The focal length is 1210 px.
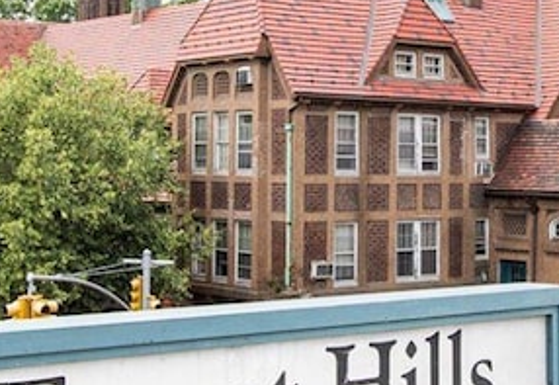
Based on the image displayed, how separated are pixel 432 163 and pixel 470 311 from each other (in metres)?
31.4

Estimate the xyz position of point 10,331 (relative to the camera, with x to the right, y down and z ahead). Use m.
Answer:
(-0.54, 0.28, 2.50)

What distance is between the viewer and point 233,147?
1321 inches

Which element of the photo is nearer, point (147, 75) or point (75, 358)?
point (75, 358)

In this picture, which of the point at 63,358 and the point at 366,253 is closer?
the point at 63,358

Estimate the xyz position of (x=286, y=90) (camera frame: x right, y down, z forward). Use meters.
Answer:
(0.18, -2.70, 31.98)

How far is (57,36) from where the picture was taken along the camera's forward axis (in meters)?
54.6

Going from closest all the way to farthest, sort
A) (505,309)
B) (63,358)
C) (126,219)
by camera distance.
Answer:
(63,358) → (505,309) → (126,219)

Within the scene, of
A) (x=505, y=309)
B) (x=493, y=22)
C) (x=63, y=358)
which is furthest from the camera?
(x=493, y=22)

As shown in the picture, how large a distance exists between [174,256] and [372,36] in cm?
833

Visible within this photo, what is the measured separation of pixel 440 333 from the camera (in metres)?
3.17

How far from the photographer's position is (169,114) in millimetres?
35425

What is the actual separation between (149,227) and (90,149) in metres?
2.67

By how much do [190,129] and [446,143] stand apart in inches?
293

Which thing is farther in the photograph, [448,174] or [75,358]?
[448,174]

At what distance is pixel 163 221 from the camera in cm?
3203

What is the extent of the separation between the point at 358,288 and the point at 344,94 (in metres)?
5.20

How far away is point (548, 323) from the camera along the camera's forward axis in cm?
341

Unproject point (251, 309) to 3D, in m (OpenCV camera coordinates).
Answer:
(-0.06, 0.27, 2.81)

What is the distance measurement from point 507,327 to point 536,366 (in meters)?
0.16

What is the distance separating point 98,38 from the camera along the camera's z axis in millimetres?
50956

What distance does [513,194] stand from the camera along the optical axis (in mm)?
34417

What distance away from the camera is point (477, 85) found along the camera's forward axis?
116 ft
